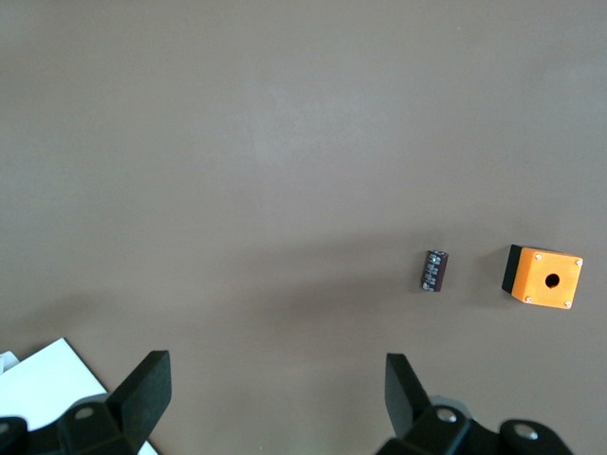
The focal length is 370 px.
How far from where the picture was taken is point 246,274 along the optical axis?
0.606 m

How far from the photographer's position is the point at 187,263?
60.6cm

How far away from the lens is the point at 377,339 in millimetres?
616

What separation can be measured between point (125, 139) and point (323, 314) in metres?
0.427

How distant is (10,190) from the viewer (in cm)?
59.8

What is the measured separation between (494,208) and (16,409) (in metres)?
0.775

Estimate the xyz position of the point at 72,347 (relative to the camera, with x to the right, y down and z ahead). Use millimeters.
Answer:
(-407, 207, 635)

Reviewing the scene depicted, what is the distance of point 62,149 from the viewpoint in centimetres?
58.6

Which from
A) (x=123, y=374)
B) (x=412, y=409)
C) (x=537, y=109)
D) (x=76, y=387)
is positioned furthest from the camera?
(x=123, y=374)

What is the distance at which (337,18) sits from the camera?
54.5 cm

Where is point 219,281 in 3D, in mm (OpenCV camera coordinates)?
(-143, 87, 609)

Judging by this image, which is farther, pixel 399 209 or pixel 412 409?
pixel 399 209

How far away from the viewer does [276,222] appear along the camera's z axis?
0.592 meters

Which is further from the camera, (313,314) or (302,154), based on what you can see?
(313,314)

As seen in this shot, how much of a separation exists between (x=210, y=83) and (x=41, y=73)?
26.7 cm

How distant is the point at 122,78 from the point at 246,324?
0.440m

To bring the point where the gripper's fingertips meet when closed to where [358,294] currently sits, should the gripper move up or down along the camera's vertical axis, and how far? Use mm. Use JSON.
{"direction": "down", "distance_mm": 48}

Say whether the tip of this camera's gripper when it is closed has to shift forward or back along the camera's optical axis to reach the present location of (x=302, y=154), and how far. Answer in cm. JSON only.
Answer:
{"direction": "forward", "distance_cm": 41.2}

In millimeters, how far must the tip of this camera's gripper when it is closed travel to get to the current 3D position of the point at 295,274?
440

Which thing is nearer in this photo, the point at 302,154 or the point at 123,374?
the point at 302,154

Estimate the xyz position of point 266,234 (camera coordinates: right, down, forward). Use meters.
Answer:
(-0.063, 0.009, 0.596)

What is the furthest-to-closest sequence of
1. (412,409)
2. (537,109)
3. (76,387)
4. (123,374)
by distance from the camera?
(123,374) > (76,387) > (537,109) > (412,409)

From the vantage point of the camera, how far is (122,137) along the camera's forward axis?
58.0 cm

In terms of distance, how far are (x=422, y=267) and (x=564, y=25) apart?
0.416 m

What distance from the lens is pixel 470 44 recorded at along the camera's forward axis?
54.5 centimetres

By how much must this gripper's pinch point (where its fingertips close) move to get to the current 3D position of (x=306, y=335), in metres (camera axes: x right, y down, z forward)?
(0.012, 0.119, 0.455)

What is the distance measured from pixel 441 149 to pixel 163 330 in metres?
0.545
